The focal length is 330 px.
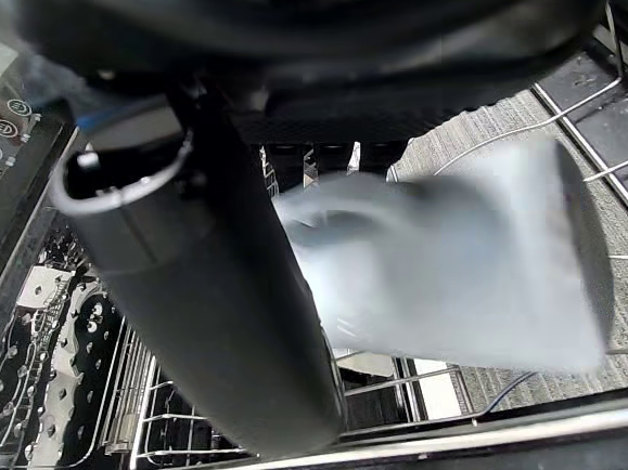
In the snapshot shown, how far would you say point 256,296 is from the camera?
0.062 m

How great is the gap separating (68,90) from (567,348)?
0.150 meters

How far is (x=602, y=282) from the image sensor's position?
0.380ft

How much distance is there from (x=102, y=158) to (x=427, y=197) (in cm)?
9.5

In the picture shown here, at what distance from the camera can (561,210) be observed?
0.110 metres

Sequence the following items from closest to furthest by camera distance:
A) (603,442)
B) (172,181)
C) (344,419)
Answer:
(172,181), (344,419), (603,442)

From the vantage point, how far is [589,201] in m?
0.111

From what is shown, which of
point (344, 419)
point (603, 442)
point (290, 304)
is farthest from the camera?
point (603, 442)

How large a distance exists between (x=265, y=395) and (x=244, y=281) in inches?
1.21

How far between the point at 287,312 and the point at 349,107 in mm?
43

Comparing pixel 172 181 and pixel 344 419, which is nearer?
pixel 172 181

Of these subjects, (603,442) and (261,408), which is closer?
(261,408)

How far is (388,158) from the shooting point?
0.109m

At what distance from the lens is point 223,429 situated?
8.1cm

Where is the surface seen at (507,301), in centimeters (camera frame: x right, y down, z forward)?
(6.8, 2.3, 11.6)

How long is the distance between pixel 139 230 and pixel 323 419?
2.80 inches

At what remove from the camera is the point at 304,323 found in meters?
0.074

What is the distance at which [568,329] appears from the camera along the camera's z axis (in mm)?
112

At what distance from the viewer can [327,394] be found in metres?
0.088

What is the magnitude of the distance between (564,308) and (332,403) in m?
0.087

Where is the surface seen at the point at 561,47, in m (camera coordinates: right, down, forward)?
(0.039, -0.030, 0.052)

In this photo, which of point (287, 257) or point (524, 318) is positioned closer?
point (287, 257)

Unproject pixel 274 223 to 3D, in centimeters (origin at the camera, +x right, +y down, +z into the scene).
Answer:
(-0.8, -0.2, 6.8)
